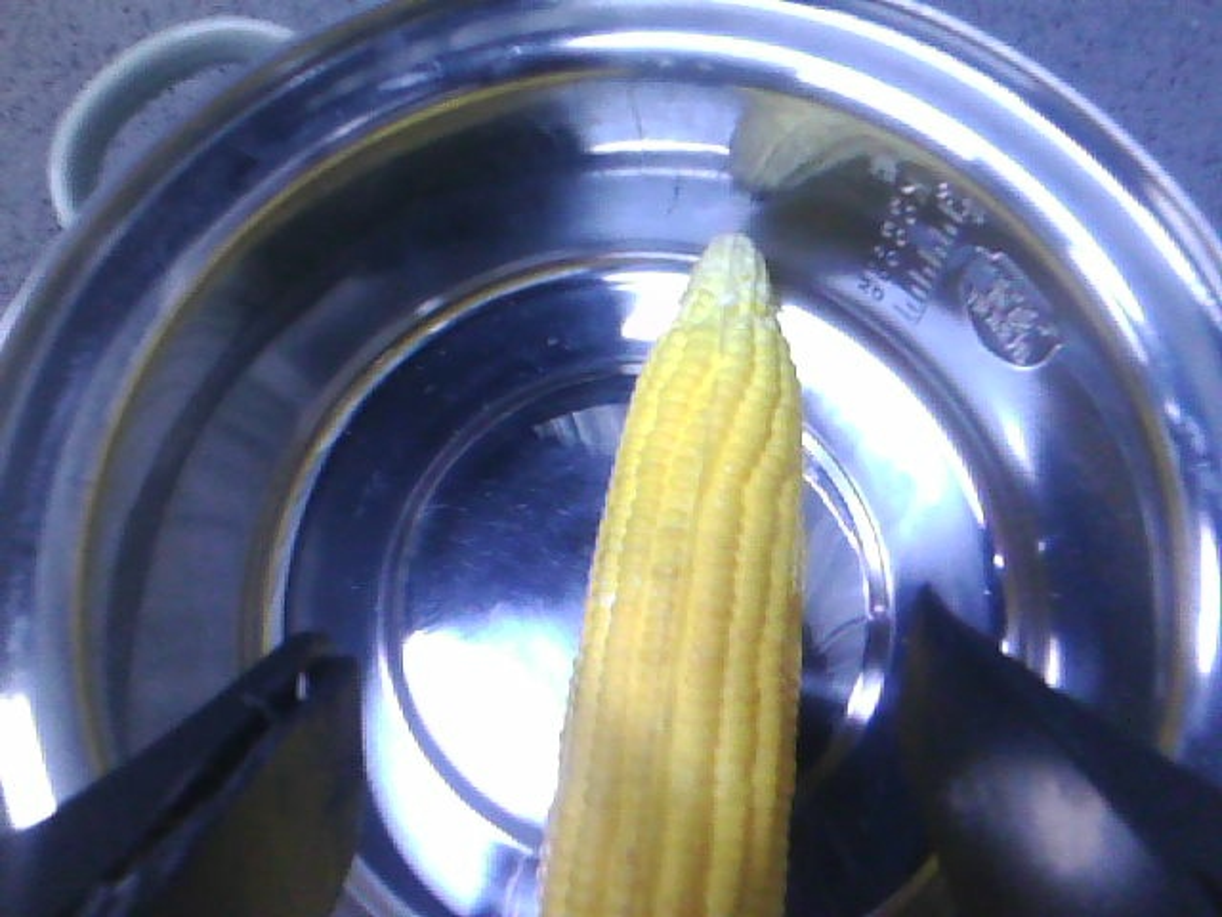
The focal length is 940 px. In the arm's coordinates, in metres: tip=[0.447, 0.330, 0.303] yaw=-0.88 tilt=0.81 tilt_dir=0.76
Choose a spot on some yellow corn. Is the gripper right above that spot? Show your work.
Yellow corn: pixel (669, 826)
Going straight down, the gripper lands at: (642, 730)
Error right in the image: about 0.003 m
Error up in the image: about -0.013 m
Image right, in the arm's axes = (cos(yaw), sin(yaw)) = (cos(-0.88), sin(-0.88)) = (0.637, -0.771)
Image up, in the arm's axes = (-sin(yaw), cos(yaw)) = (0.771, 0.637)
Move = error right * image right + error up * image up = 0.003 * (0.637, -0.771) + (-0.013) * (0.771, 0.637) = (-0.008, -0.011) m
Goal = tip + move = (0.447, 0.330) + (-0.008, -0.011) = (0.439, 0.319) m
Distance to move = sqrt((-0.008)^2 + (-0.011)^2) = 0.014 m
Lined up (within 0.02 m)? 0.014 < 0.02, so yes
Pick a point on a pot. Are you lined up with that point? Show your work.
Pot: pixel (319, 367)
Going straight down, the gripper lands at: (642, 730)
Error right in the image: about -0.078 m
Error up in the image: about 0.094 m
Image right, in the arm's axes = (cos(yaw), sin(yaw)) = (cos(-0.88), sin(-0.88)) = (0.637, -0.771)
Image up, in the arm's axes = (-sin(yaw), cos(yaw)) = (0.771, 0.637)
Move = error right * image right + error up * image up = -0.078 * (0.637, -0.771) + 0.094 * (0.771, 0.637) = (0.023, 0.120) m
Goal = tip + move = (0.447, 0.330) + (0.023, 0.120) = (0.470, 0.450) m
Distance to move = sqrt(0.023^2 + 0.120^2) = 0.122 m
Lined up (within 0.02 m)? 0.122 >= 0.02, so no
